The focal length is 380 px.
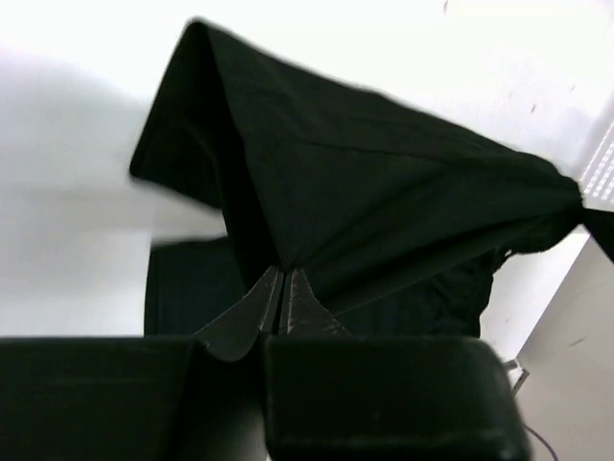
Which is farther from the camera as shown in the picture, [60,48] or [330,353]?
[60,48]

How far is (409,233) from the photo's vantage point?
0.362 meters

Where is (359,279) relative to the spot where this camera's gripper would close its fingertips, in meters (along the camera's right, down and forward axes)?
(0.058, 0.024, 0.184)

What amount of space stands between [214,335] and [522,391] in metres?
1.043

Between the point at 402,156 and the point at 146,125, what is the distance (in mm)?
223

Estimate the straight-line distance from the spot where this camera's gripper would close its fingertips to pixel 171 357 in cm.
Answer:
11.6

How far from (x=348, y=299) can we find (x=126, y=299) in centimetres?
18.3

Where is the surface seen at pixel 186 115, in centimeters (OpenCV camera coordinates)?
(-7.6, -7.9, 25.2)

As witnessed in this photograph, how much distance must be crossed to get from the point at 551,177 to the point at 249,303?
496 mm

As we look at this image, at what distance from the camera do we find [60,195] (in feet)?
0.797

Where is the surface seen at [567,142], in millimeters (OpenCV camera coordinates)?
(376, -129, 523)

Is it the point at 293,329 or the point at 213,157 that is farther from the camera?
the point at 213,157

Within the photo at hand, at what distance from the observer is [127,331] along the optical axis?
0.315 m

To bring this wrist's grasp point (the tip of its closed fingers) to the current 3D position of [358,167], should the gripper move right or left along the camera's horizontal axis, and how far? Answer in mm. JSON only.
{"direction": "right", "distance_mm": 56}

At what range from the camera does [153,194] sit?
272 millimetres

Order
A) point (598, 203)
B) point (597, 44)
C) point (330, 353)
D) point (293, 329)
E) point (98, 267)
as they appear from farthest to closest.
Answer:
point (598, 203) → point (597, 44) → point (98, 267) → point (293, 329) → point (330, 353)

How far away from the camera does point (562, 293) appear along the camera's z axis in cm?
79.8

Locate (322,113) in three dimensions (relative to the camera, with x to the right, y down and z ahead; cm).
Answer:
(1.9, -9.7, 30.3)

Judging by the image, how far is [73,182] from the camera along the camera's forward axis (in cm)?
24.3

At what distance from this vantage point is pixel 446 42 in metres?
0.339

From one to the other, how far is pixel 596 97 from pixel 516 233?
238 millimetres

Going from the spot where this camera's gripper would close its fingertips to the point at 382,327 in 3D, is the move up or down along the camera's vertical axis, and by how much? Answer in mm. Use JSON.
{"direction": "down", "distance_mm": 101}

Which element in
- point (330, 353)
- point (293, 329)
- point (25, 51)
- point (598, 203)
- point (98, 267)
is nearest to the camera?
point (330, 353)

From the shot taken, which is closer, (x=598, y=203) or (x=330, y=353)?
(x=330, y=353)

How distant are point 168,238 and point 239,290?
0.269 ft

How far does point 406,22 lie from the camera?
309 mm

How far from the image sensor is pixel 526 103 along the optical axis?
437 millimetres
